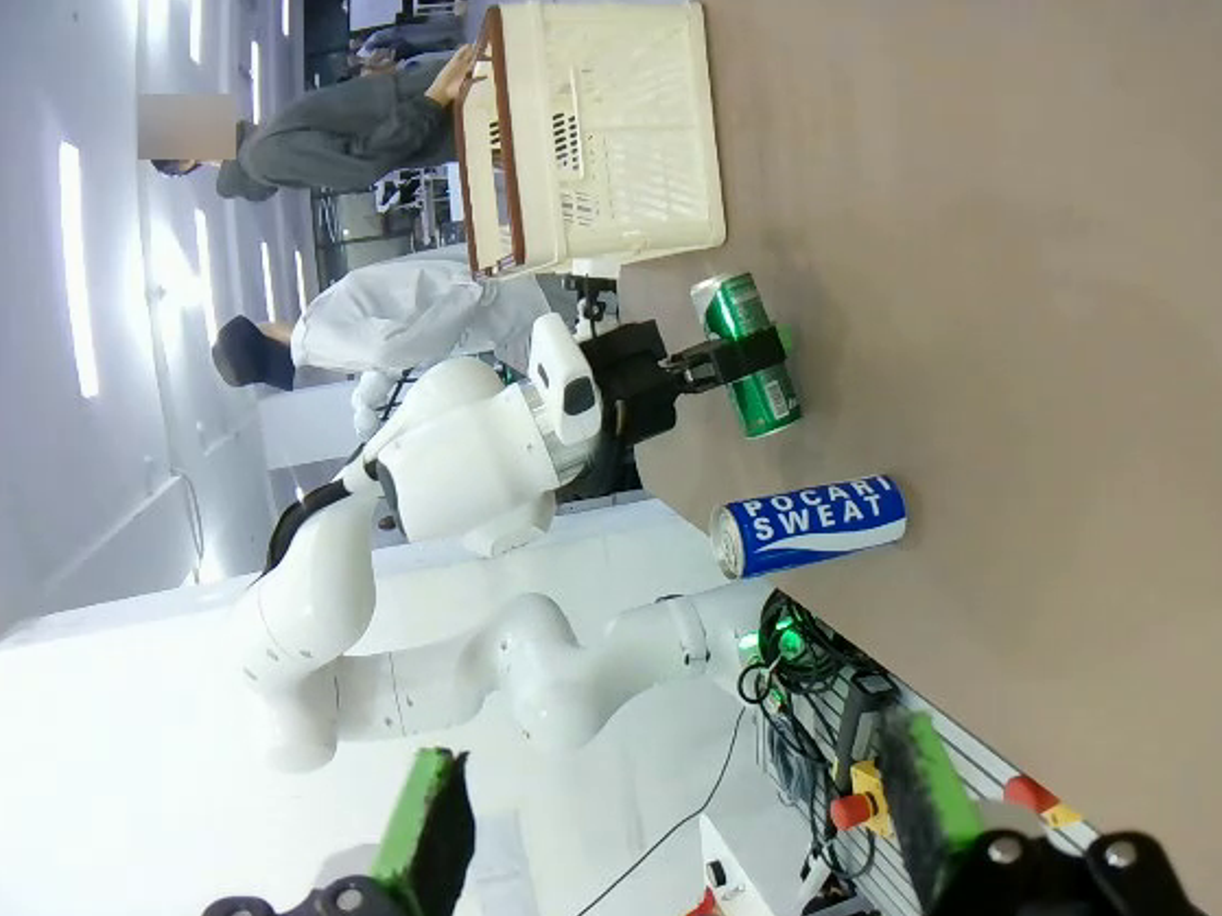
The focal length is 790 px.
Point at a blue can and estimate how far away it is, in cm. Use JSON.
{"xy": [796, 527], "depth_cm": 50.9}
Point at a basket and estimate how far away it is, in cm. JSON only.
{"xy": [582, 106], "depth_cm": 62.6}
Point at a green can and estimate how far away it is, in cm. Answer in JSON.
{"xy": [726, 302], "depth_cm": 58.0}
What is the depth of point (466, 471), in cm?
53.9
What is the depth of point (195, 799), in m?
1.79
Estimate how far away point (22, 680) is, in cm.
155.8
